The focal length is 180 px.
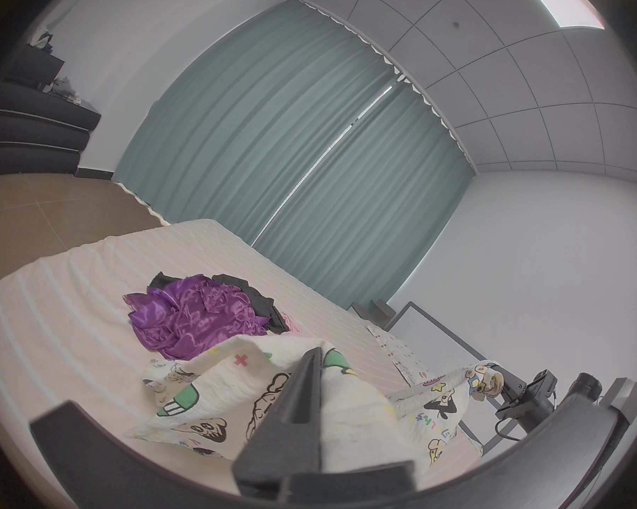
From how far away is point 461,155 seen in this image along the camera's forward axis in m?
1.830

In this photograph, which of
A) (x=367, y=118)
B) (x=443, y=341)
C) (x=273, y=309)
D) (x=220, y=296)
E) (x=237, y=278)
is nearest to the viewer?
(x=220, y=296)

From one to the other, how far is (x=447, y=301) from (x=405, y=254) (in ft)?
2.381

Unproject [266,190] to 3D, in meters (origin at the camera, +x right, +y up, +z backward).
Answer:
(-0.456, 0.565, -1.534)

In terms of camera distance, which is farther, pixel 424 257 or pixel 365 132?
pixel 424 257

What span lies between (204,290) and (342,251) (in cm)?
151.3

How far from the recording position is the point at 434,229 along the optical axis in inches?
78.31

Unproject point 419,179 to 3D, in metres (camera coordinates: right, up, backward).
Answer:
(1.121, 0.838, -1.787)

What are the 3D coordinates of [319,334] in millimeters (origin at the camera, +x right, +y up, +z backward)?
(5, -391, -844)

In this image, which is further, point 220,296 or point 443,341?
point 443,341

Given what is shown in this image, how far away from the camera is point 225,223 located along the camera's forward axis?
1.525 meters

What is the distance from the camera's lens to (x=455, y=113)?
1455mm

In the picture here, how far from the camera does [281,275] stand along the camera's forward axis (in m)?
1.277

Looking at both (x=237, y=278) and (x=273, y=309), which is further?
(x=237, y=278)

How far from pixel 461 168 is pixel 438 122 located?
66.5 centimetres

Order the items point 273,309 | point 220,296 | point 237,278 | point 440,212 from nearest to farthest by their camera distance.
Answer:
1. point 220,296
2. point 273,309
3. point 237,278
4. point 440,212

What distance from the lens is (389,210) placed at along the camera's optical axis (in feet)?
5.931

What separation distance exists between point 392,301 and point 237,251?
1.789 m

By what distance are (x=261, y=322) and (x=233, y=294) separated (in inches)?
5.42

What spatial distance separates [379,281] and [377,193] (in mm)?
970

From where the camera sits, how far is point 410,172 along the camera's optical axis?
1746 mm

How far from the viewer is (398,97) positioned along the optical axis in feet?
4.940

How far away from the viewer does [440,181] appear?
1.845m
